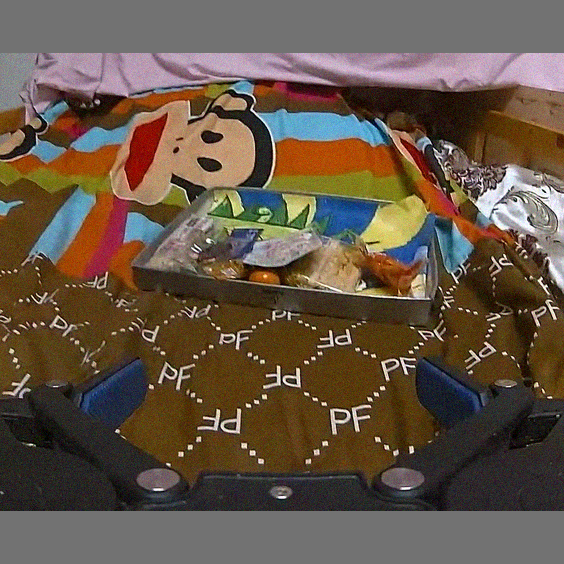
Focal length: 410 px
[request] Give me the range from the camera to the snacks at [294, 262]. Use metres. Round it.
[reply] The estimated depth of the snacks at [294, 262] from the camera is 0.47 metres.
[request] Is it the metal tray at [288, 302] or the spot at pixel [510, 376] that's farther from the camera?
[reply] Comparing the spot at pixel [510, 376] and the metal tray at [288, 302], the more distant object is the metal tray at [288, 302].
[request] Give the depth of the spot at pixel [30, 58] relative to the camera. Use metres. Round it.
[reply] The distance from the camera to the spot at pixel [30, 58] comes out to 1.07 metres.
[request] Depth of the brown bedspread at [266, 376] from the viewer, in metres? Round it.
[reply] Along the camera's viewing axis, the brown bedspread at [266, 376] is 0.35 metres out.
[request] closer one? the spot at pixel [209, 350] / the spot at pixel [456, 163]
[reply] Between the spot at pixel [209, 350] and the spot at pixel [456, 163], the one more in the foreground is the spot at pixel [209, 350].
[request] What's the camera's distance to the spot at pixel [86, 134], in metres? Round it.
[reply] The distance between the lens and the spot at pixel [86, 134] is 0.77 metres.
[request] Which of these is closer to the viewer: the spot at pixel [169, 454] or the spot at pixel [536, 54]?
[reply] The nearer to the camera, of the spot at pixel [169, 454] and the spot at pixel [536, 54], is the spot at pixel [169, 454].
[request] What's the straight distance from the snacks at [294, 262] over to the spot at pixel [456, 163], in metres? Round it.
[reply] As the crow flies, the snacks at [294, 262] to the spot at pixel [456, 163] is 0.51 metres.
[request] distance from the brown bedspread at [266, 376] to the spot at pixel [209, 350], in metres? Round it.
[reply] Measured in 3D, the distance from the brown bedspread at [266, 376] to the spot at pixel [209, 350] is 0.06 metres.
